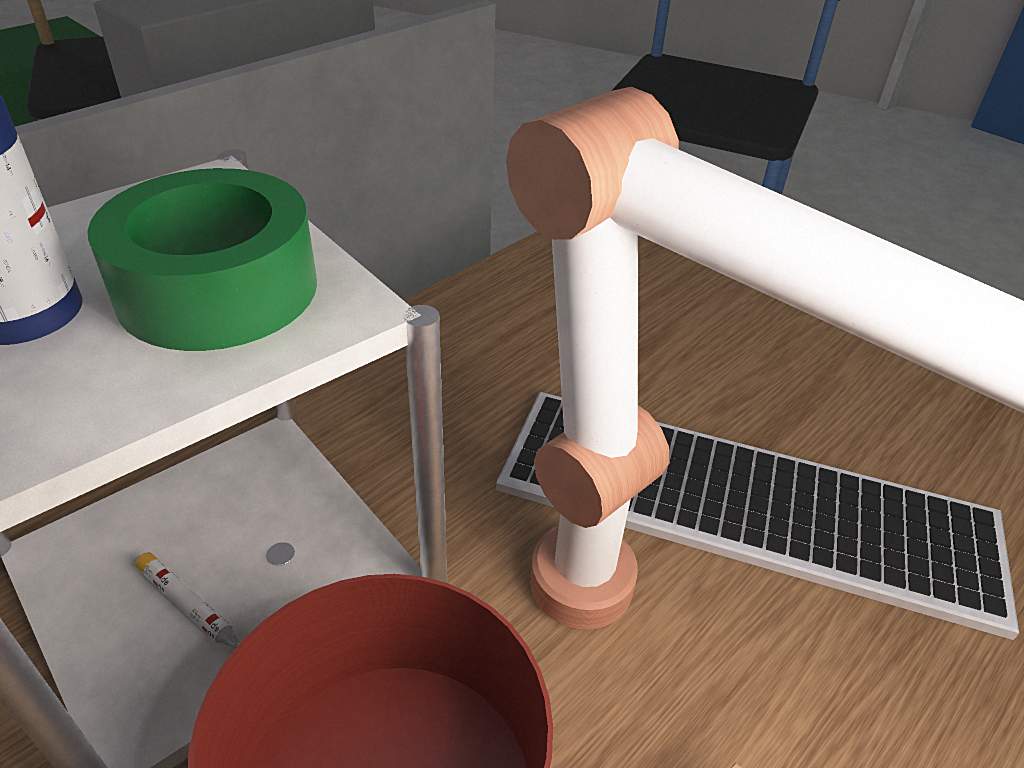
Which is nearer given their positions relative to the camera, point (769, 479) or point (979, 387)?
point (979, 387)

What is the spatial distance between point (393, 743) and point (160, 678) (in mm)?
173

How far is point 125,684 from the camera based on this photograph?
0.561 m

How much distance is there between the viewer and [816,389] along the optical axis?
846 millimetres

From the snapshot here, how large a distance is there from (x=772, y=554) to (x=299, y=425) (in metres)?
0.451

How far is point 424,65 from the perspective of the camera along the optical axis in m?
1.067

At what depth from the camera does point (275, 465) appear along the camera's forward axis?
2.352ft

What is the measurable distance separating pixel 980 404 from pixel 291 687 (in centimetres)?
73.0

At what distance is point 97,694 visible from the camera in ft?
1.819

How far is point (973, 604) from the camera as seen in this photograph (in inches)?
24.98

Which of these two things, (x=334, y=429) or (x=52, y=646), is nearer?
(x=52, y=646)

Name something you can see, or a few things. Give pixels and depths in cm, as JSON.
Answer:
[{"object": "marker", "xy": [186, 599], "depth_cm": 59.6}]

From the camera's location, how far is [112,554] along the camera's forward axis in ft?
2.101

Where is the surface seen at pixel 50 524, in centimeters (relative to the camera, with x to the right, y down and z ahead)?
(-38.2, 11.6, 66.0)

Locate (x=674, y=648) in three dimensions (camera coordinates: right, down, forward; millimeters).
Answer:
(125, 204, 615)

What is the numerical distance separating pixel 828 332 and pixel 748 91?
115.3cm

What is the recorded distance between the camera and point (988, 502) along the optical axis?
2.418ft

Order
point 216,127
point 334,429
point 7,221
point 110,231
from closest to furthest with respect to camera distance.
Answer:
point 7,221 < point 110,231 < point 334,429 < point 216,127
